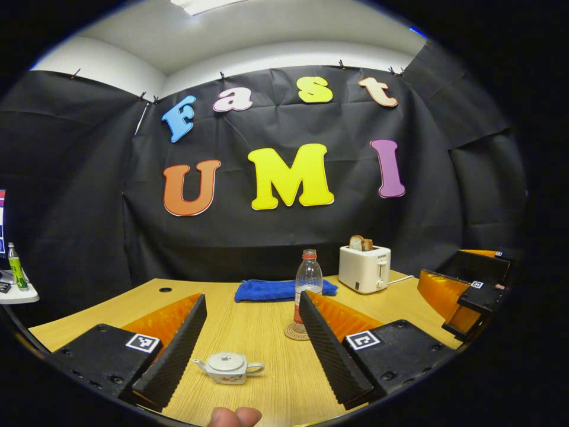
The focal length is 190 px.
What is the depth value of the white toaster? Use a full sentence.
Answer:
The depth of the white toaster is 522 mm.
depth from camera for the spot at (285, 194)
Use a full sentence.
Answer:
The spot at (285, 194) lies at roughly 751 mm from the camera.
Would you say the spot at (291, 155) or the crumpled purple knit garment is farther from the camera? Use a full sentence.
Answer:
No crumpled purple knit garment in view, so I can't say.
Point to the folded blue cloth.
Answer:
(268, 289)
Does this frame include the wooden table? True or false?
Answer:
True
